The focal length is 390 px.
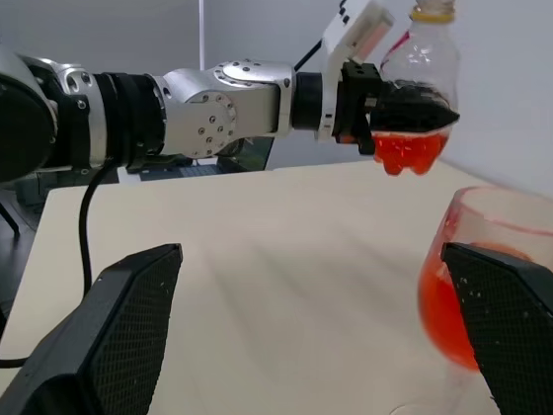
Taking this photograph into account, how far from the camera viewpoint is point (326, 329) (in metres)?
0.359

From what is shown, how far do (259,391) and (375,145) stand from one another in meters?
0.221

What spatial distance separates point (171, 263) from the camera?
9.3 centimetres

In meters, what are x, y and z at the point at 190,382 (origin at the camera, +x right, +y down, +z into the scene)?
(-0.068, 0.137, 0.297)

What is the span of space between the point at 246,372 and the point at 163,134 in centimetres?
19.7

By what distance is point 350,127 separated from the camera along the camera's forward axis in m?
0.326

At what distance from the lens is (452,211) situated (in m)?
0.208

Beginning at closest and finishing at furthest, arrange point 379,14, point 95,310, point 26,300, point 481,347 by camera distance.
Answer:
point 95,310 → point 481,347 → point 379,14 → point 26,300

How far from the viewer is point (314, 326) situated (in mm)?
362

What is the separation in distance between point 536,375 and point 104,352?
0.075 meters

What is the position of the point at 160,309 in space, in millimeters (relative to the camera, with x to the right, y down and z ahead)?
(-26, 23, 84)

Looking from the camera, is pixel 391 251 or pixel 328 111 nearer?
pixel 328 111

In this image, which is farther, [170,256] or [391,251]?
[391,251]

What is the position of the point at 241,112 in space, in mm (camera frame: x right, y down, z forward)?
(-27, -74, 304)

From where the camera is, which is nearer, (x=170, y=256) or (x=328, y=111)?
(x=170, y=256)

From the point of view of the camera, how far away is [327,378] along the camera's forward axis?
307 millimetres

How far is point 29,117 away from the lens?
20.7 centimetres

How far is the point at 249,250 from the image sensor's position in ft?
1.551

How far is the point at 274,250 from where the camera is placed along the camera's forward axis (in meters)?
0.476

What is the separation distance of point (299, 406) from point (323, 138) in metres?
0.214

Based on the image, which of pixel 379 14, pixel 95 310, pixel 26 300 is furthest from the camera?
pixel 26 300

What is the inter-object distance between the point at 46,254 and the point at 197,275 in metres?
0.183
